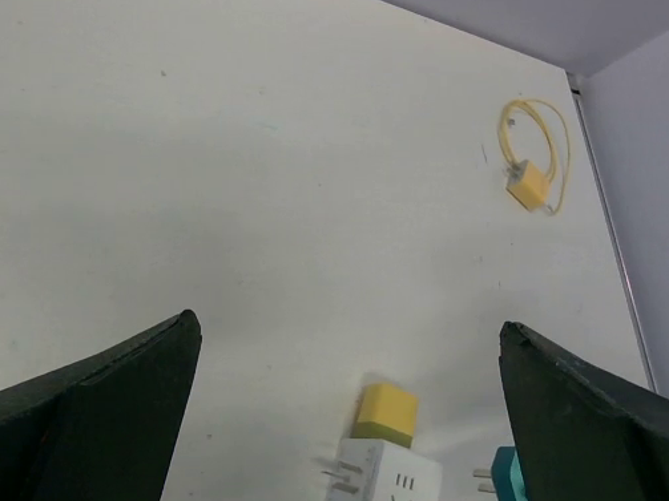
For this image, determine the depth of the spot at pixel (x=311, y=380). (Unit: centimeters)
around 40.5 cm

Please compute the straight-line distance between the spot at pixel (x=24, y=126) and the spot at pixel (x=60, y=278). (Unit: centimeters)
around 10.1 cm

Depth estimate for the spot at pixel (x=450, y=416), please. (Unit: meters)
around 0.469 m

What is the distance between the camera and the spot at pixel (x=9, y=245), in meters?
around 0.323 m

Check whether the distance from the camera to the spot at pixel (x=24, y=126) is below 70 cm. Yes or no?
yes

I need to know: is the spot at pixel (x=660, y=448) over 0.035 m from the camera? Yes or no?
yes

